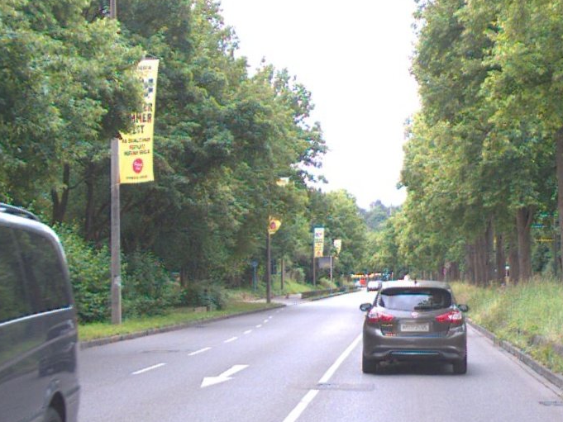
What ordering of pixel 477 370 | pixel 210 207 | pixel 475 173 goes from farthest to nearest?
1. pixel 210 207
2. pixel 475 173
3. pixel 477 370

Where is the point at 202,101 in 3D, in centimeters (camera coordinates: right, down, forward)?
(-273, -364, 4780)

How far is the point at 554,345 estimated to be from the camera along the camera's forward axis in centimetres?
2496

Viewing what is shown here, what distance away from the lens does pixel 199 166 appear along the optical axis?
4987cm

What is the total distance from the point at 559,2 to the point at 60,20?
11.7m

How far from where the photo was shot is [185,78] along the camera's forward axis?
4745cm

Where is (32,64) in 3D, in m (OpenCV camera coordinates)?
(-4.38, -2.47, 24.65)

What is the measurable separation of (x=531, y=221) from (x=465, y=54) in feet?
56.6

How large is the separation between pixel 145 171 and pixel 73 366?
103 feet

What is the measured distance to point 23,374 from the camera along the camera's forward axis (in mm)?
8156

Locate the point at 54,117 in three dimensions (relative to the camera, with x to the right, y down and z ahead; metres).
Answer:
(-4.05, -1.58, 24.78)

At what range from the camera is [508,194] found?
52486mm

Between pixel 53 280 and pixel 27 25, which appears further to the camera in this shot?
pixel 27 25

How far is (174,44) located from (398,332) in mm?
28189

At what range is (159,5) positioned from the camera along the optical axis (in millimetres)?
47382

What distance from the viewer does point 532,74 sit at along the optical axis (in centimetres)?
2937

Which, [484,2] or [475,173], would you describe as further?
[475,173]

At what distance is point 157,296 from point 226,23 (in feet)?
77.0

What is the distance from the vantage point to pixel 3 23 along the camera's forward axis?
78.9 ft

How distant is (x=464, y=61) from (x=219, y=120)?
12227 mm

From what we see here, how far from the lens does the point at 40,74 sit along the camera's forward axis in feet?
80.9

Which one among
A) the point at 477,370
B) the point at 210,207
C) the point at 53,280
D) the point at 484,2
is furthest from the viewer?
the point at 210,207

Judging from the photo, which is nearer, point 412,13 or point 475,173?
point 412,13
